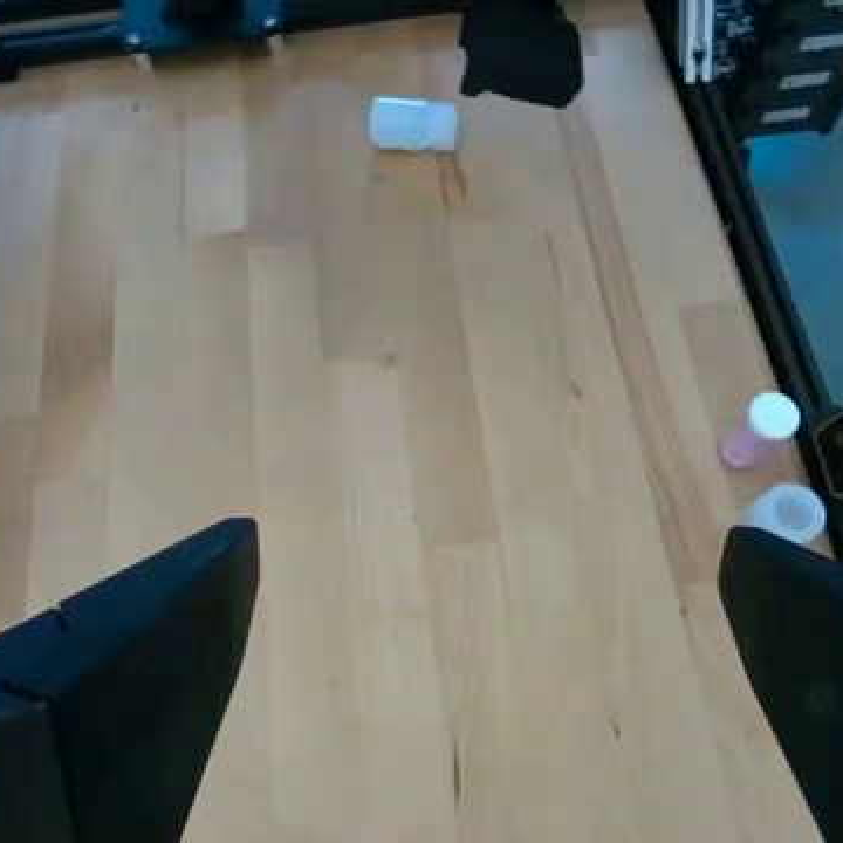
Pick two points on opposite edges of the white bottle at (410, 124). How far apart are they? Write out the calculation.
Real size ≈ 6.3 cm
Opposite edges: (368, 121), (455, 128)
Size in pixels = √((455 - 368)² + (128 - 121)²) = 87 px
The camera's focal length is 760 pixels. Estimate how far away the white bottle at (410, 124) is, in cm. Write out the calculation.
Distance from the camera = focal length × real size / size in pixels = 760 × 6.3 / 87 = 55.0 cm
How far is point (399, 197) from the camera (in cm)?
54.6
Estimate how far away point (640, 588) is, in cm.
43.2
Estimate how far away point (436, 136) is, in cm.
54.5
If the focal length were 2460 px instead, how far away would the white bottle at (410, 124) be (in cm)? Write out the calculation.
Distance from the camera = focal length × real size / size in pixels = 2460 × 6.3 / 87 = 178.1 cm
